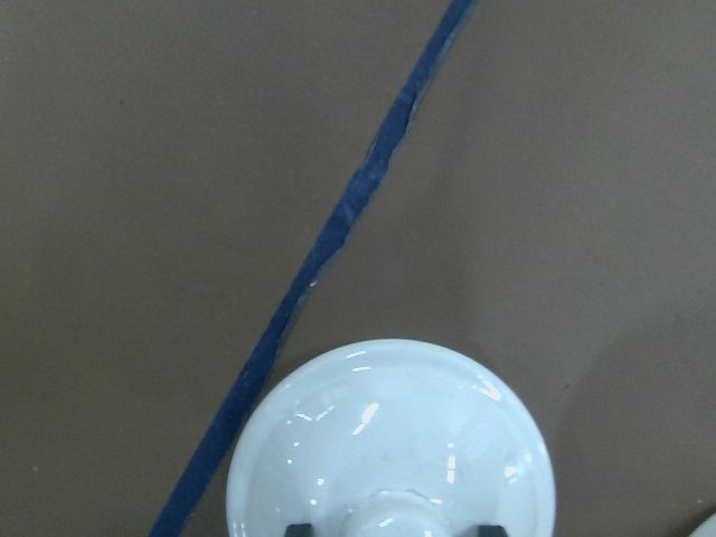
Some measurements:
how about the surface at (576, 403), is it farther than 41 cm from the camera Answer: nope
Looking at this photo, what's the depth of the surface at (549, 77), in centimetres? Tell me briefly. Answer: 17.8 cm from the camera.
How far is the surface at (357, 195) to the surface at (549, 77), in centimetres? Answer in a sentence. Answer: That's roughly 7.7 cm.
Let me know the depth of the surface at (663, 457). Use centimetres. Tell me briefly. Answer: 18.2 cm or so.
Are the camera and the surface at (186, 76) less than 28 cm apart? Answer: yep
What's the distance from my viewpoint to the surface at (611, 473), in centimetres? Answer in a sentence. Answer: That's 18.2 cm.
Along the viewing direction, how far away is the surface at (440, 302), in centimetres? Tell me briefly. Answer: Around 18.0 cm.
